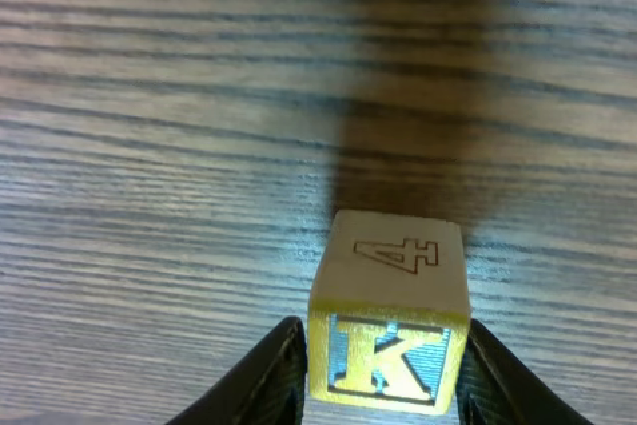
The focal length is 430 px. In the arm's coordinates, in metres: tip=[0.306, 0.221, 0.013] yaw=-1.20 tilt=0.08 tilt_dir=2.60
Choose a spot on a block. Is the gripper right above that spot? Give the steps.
Block: at (389, 306)
Where the gripper would land: (377, 341)
Gap right in the picture ~ 0.003 m
Gap up in the picture ~ 0.018 m
Picture right, in the arm's axes = (cos(yaw), sin(yaw)) = (cos(-1.20), sin(-1.20)) = (0.362, -0.932)
Picture up, in the arm's axes = (-sin(yaw), cos(yaw)) = (0.932, 0.362)
Move = gap right * picture right + gap up * picture up = 0.003 * (0.362, -0.932) + 0.018 * (0.932, 0.362) = (0.018, 0.004) m
Target = tip + move = (0.306, 0.221) + (0.018, 0.004) = (0.324, 0.225) m
Length of the move = sqrt(0.018**2 + 0.004**2) = 0.018 m
Lined up (within 0.02 m)? 0.018 < 0.02, so yes
